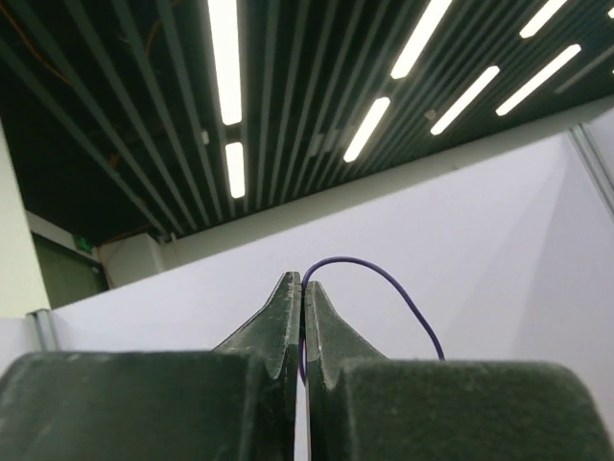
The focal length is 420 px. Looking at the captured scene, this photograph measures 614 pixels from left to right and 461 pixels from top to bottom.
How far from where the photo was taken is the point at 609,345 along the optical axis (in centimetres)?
85.9

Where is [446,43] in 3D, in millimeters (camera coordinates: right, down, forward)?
(949, -1270, 2820)

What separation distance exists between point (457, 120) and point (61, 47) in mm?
3333

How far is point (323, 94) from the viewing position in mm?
2937

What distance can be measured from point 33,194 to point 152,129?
98.3 centimetres

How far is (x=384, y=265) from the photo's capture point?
817 millimetres

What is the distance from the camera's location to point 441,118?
12.353ft

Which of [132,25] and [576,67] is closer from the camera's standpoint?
[132,25]

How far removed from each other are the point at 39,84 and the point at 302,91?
1.55 metres

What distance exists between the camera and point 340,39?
2.48m

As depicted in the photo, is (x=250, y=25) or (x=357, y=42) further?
(x=357, y=42)

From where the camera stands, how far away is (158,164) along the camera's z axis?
10.034 ft

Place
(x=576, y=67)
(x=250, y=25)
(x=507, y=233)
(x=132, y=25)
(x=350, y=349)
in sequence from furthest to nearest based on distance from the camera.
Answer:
1. (x=576, y=67)
2. (x=250, y=25)
3. (x=132, y=25)
4. (x=507, y=233)
5. (x=350, y=349)

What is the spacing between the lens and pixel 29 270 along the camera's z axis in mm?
1389

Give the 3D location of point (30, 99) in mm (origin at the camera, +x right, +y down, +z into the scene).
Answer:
(-1382, -653, 2046)

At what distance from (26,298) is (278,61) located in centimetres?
181.6

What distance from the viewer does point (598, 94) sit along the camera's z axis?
445.9 centimetres

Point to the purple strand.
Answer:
[352, 260]
